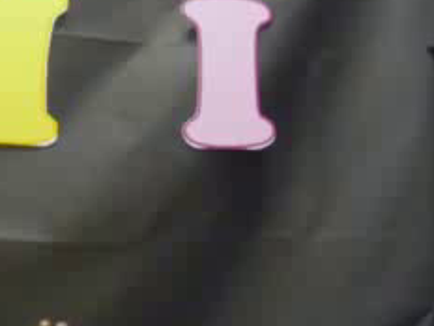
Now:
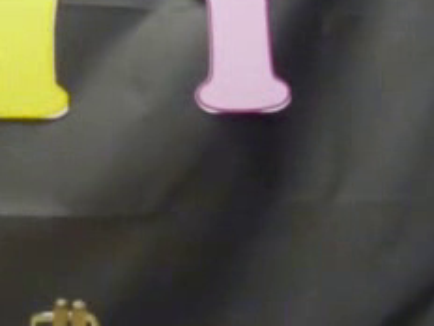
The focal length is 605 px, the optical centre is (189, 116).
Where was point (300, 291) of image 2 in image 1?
[276, 323]
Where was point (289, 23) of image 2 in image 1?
[277, 63]
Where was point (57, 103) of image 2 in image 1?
[46, 132]
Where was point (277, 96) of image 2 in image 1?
[262, 134]
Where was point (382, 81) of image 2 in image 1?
[365, 121]
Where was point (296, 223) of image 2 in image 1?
[274, 257]
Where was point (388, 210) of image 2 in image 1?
[365, 247]
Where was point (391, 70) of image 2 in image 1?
[374, 110]
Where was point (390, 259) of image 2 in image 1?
[365, 294]
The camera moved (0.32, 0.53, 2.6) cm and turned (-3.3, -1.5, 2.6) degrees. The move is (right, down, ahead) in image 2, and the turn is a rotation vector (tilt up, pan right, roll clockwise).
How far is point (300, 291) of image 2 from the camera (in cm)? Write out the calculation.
Same point in image 1: (276, 323)
Lens distortion: too large to triangulate
Depth by eye: about 100.7 cm
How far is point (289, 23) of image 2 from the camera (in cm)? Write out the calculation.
Same point in image 1: (277, 63)
Lens distortion: too large to triangulate
Depth by eye: about 103.9 cm
